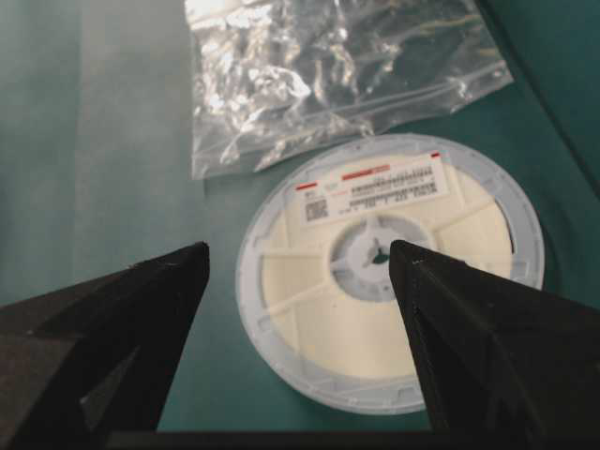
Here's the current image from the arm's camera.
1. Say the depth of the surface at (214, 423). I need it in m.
Looking through the camera, the surface at (214, 423) is about 0.332 m away.
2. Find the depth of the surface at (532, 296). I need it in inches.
The surface at (532, 296) has a depth from the camera of 4.0 in.
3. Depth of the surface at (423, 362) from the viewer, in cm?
The surface at (423, 362) appears at a camera distance of 12.6 cm.
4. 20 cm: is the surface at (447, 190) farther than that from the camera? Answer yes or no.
yes
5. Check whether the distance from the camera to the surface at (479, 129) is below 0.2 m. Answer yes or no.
no
